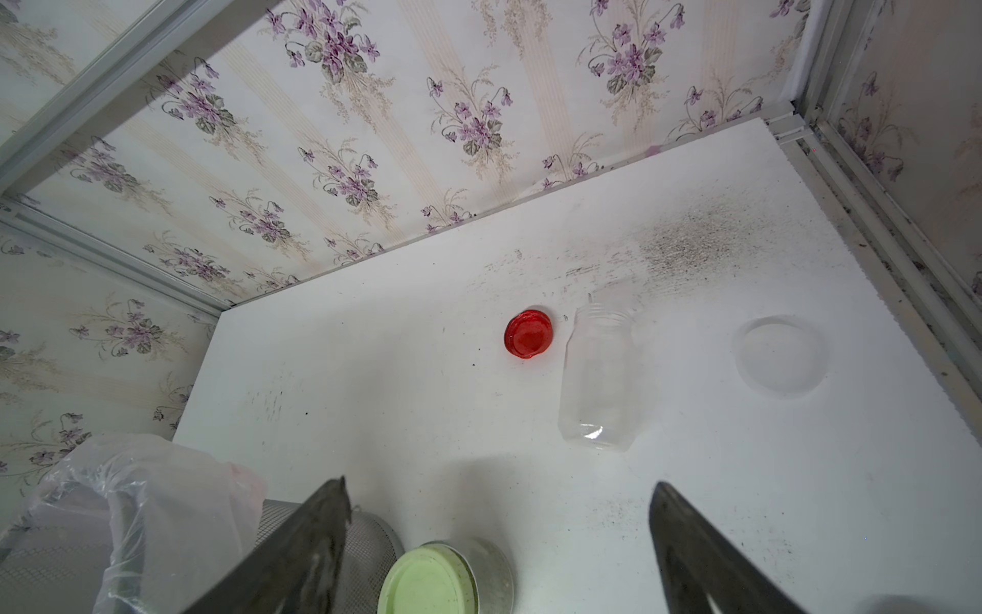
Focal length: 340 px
[request] Which is in closer range of the fingertips, the jar at [598, 399] or the pale green lid at [427, 585]?
[reply] The pale green lid.
[request] distance left right from fingers to the red lid at [530, 327]?
[reply] 4.3 centimeters to the right.
[request] What is the depth gap between the gripper fingertips and the red lid at [530, 327], along the approach direction only?
[reply] About 33.0 centimeters.
